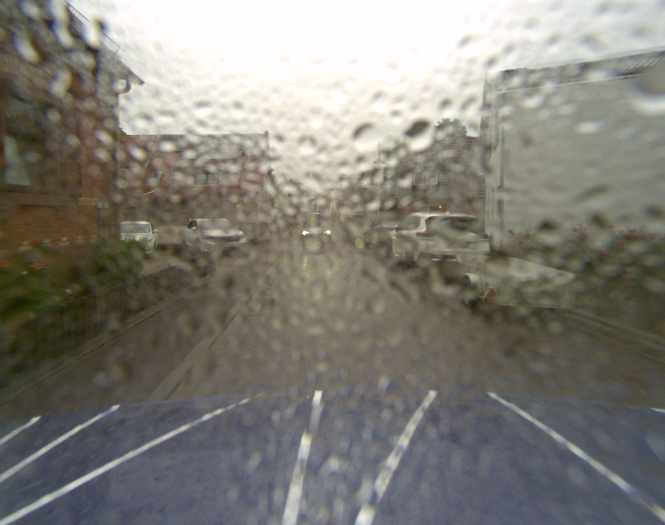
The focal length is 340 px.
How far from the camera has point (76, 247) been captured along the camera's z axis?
20.0 ft

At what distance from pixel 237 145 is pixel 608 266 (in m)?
23.9

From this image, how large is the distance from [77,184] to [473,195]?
2307 centimetres

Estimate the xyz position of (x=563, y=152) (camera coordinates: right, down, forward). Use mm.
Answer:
(6821, -3290, 9971)

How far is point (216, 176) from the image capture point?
2313 cm

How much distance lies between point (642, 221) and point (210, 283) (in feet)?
38.4

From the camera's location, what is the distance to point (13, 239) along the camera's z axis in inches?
188

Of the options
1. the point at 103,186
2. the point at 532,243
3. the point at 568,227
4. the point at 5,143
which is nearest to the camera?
the point at 5,143

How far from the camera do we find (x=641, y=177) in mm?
9493

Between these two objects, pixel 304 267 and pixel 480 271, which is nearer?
pixel 480 271

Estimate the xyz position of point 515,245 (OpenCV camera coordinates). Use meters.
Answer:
(5.14, -0.51, 9.80)

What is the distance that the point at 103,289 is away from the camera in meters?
6.08

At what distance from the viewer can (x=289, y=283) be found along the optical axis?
8.94 m

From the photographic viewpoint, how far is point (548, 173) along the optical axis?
33.5ft

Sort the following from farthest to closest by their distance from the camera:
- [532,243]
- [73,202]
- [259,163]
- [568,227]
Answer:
[259,163], [568,227], [532,243], [73,202]

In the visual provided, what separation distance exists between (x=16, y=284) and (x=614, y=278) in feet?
32.1

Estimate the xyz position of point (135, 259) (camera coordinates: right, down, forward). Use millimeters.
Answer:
(-3940, -68, 6618)

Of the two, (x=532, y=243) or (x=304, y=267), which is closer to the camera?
(x=532, y=243)

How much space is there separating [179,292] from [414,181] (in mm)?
22368

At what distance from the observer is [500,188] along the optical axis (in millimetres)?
13058

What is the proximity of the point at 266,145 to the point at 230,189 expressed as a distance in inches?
201

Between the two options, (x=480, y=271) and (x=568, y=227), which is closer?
(x=480, y=271)

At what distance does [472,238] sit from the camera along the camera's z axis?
25.8ft
